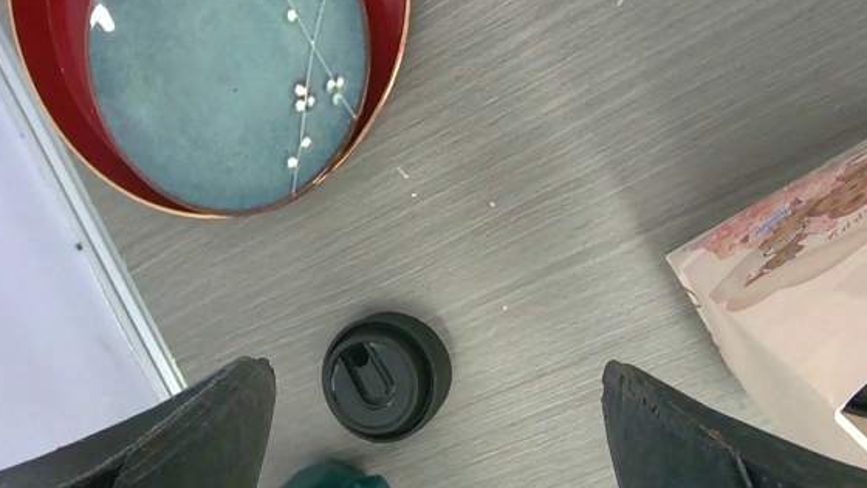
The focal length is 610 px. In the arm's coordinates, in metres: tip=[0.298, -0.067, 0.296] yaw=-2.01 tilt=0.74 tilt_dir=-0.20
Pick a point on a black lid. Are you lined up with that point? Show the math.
Black lid: at (389, 369)
Going straight down, the gripper lands at: (528, 256)
Gap right in the picture ≈ -0.090 m
Gap up in the picture ≈ -0.075 m
Picture right, in the arm's axes = (cos(yaw), sin(yaw)) = (cos(-2.01), sin(-2.01)) = (-0.425, -0.905)
Picture up, in the arm's axes = (-sin(yaw), cos(yaw)) = (0.905, -0.425)
Move = gap right * picture right + gap up * picture up = -0.090 * (-0.425, -0.905) + (-0.075) * (0.905, -0.425) = (-0.030, 0.113) m
Goal = tip + move = (0.298, -0.067) + (-0.030, 0.113) = (0.268, 0.046) m
Distance to move = sqrt((-0.030)^2 + 0.113^2) = 0.117 m
Lined up (within 0.02 m)? 0.117 >= 0.02, so no
